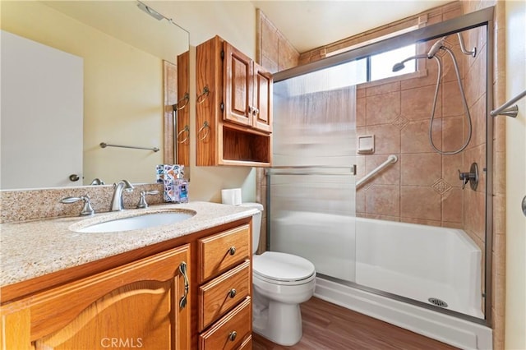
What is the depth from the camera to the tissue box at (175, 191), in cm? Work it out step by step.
Edge pixels: (163, 190), (188, 190)
Physical span parallel to the image plane ≈ 14.6 cm
Apparent span = 188 − 163 = 25 px
Focal length ≈ 210 px
Distance from the camera = focal length × physical span / apparent span = 210 × 14.6 / 25 = 122.6 cm
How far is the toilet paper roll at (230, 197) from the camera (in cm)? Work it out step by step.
Edge pixels: (221, 196), (241, 196)
Physical span parallel to the image plane ≈ 15.1 cm
Apparent span = 241 − 221 = 20 px
Distance from the camera = focal length × physical span / apparent span = 210 × 15.1 / 20 = 158.6 cm
